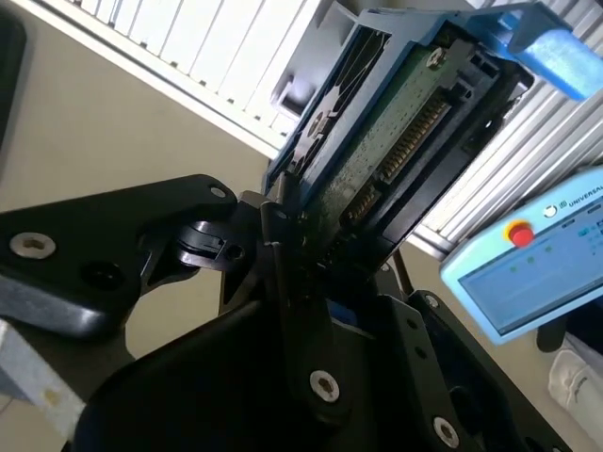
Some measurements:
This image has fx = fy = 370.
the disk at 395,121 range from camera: 11.0 cm
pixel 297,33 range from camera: 44.0 cm
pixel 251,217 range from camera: 11.8 cm
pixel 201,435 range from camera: 5.8 cm
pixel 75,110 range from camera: 132.8 cm
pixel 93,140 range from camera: 138.5 cm
